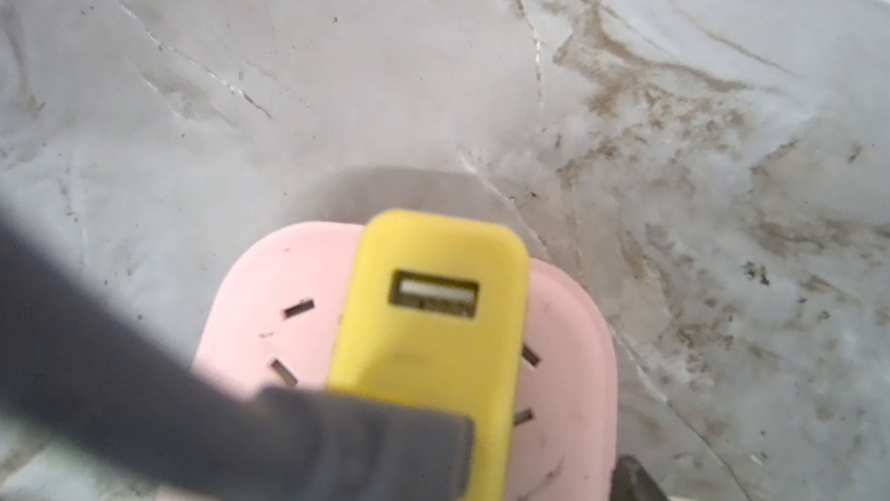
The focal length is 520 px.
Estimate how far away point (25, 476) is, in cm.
14.1
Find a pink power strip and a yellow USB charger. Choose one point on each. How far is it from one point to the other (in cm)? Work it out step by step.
Pink power strip: at (255, 340), depth ≈ 11.9 cm
Yellow USB charger: at (431, 355), depth ≈ 6.9 cm
Difference across the image ≈ 4.5 cm
Depth difference = 11.9 − 6.9 = 5.0 cm
Total distance = √(difference across the image² + depth difference²) = √(4.5² + 5.0²) = 6.7 cm
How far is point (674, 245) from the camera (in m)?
0.151
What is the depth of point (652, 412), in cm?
14.0
